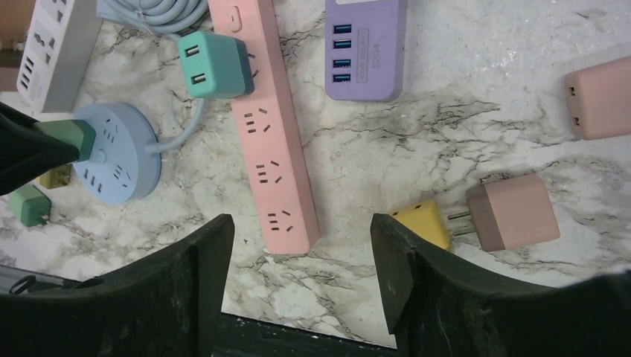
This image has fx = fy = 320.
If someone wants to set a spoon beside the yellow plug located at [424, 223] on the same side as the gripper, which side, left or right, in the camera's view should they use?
left
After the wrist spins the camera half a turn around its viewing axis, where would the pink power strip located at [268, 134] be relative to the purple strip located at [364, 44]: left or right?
right
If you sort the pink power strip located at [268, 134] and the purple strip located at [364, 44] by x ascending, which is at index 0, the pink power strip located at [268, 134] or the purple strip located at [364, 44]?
the pink power strip
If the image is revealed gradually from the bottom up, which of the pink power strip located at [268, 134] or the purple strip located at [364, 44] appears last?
the purple strip
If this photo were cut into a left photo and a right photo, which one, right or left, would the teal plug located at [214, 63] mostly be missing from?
right
